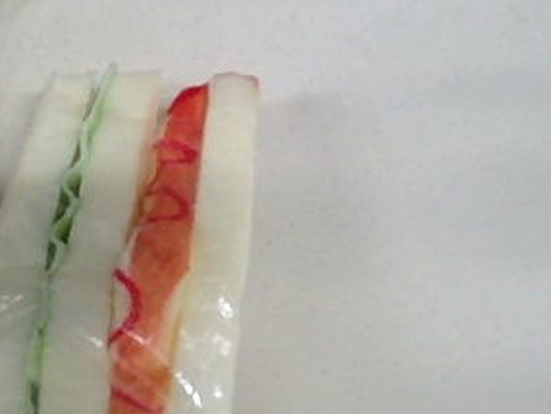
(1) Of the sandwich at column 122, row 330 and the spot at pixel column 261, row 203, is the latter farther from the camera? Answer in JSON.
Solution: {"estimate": true}
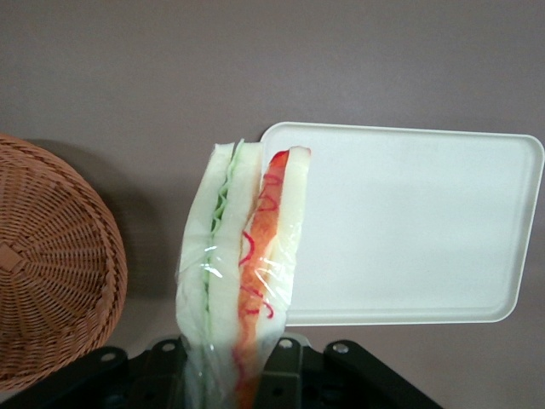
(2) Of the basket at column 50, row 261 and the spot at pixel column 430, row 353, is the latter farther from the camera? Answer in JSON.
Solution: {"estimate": true}
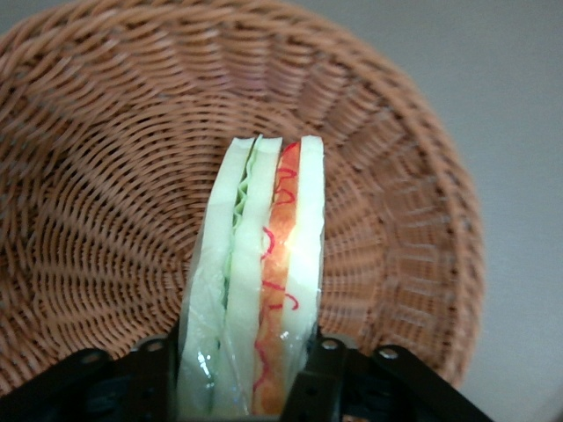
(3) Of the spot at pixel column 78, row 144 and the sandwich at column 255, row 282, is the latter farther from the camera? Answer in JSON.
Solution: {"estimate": false}
